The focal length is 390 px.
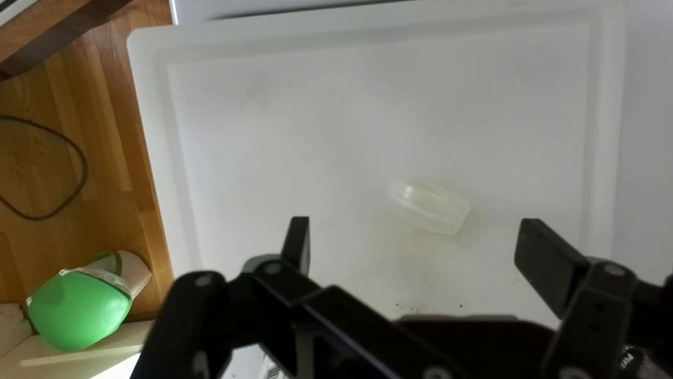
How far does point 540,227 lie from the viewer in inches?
5.64

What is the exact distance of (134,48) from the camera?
0.22 meters

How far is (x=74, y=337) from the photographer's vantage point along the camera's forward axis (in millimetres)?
1125

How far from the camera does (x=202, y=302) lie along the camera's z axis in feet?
0.32

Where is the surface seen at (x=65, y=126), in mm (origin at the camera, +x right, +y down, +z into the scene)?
(-874, -205, 1232)

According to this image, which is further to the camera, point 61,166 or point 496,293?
point 61,166

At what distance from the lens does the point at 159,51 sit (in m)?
0.23

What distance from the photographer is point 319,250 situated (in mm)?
252

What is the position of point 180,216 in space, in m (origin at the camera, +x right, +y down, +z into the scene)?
(-0.103, 0.016, 0.249)

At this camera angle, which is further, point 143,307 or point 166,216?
point 143,307

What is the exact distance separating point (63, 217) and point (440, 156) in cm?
146.5

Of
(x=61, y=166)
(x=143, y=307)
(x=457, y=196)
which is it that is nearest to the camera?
(x=457, y=196)

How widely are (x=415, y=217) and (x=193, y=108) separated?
0.15 m

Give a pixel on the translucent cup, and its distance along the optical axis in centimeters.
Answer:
(431, 207), 24.4 centimeters

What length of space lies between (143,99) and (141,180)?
1158 mm

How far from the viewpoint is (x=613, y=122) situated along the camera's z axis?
231 mm

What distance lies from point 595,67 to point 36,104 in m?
1.50

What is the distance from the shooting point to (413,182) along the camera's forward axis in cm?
24.1
